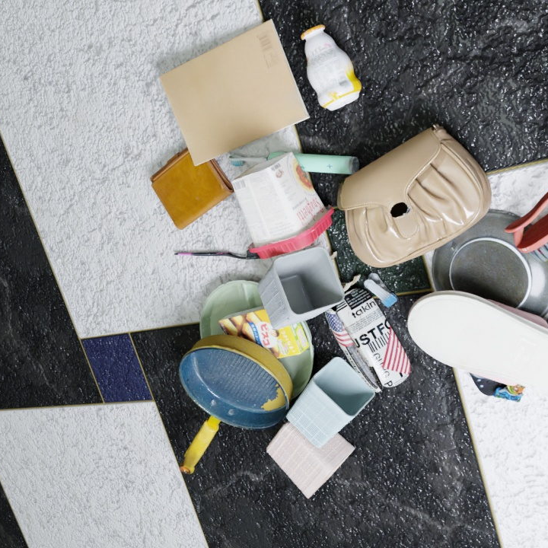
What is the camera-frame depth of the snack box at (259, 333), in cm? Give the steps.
Opposite edges: (226, 316), (309, 349)
Physical span across the view ≈ 14.6 cm
Span in the image = √((309 - 226)² + (349 - 316)²) = 89 px
Focal length ≈ 700 px
Depth = focal length · physical span / span in the image = 700 · 14.6 / 89 = 114.8 cm
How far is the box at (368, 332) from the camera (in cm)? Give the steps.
Opposite edges: (347, 292), (398, 385)
Physical span across the view ≈ 16.6 cm
Span in the image = √((398 - 347)² + (385 - 292)²) = 106 px
Depth = focal length · physical span / span in the image = 700 · 16.6 / 106 = 109.6 cm
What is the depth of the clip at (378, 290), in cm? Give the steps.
Opposite edges: (367, 277), (394, 303)
Physical span across the view ≈ 5.7 cm
Span in the image = √((394 - 367)² + (303 - 277)²) = 37 px
Depth = focal length · physical span / span in the image = 700 · 5.7 / 37 = 107.8 cm
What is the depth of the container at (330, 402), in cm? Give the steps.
Opposite edges: (299, 431), (357, 373)
Physical span across the view ≈ 13.4 cm
Span in the image = √((357 - 299)² + (431 - 373)²) = 82 px
Depth = focal length · physical span / span in the image = 700 · 13.4 / 82 = 114.4 cm
